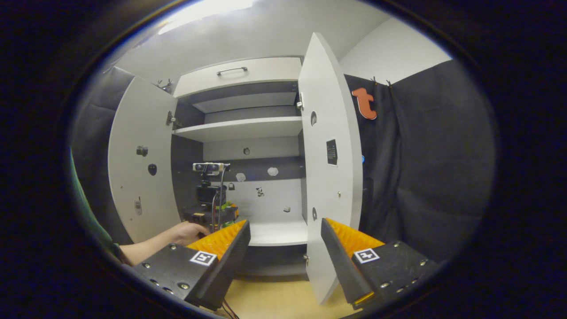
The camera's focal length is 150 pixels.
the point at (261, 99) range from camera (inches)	22.9
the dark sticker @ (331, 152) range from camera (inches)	8.4
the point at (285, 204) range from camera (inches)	27.4
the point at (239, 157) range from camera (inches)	27.0
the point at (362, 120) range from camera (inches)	31.7
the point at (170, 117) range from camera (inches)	14.0
